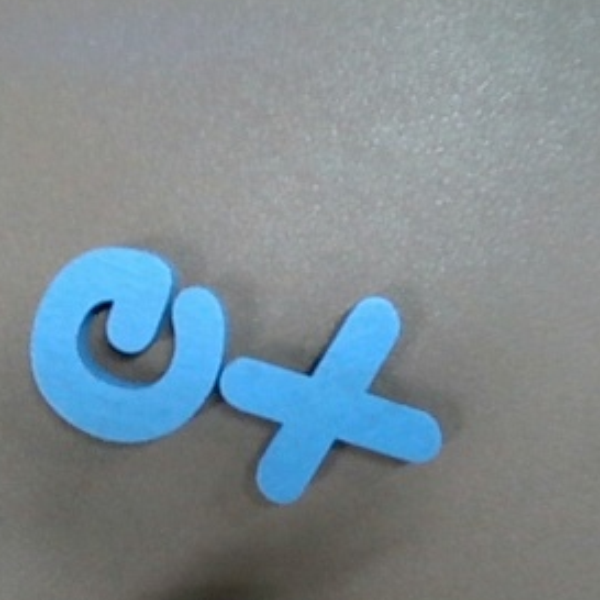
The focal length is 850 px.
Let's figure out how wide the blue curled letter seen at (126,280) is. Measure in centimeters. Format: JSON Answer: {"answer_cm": 3.1}
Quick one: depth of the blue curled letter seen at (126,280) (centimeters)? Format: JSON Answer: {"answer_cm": 13.8}
